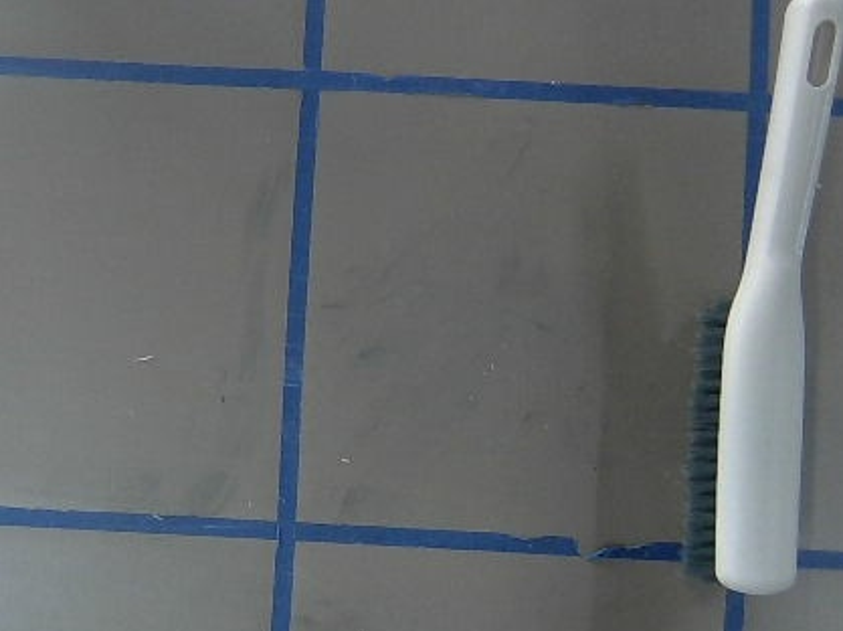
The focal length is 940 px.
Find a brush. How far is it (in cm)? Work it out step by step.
Pixel: (748, 387)
Edges: (734, 589), (789, 5)
Size in the image = √((789 - 734)² + (589 - 5)²) = 587 px
True size ≈ 26.6 cm
Distance from the camera = focal length × true size / size in the image = 940 × 26.6 / 587 = 42.6 cm
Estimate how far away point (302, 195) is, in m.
0.495
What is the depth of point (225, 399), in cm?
49.6
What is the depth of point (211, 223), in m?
0.496
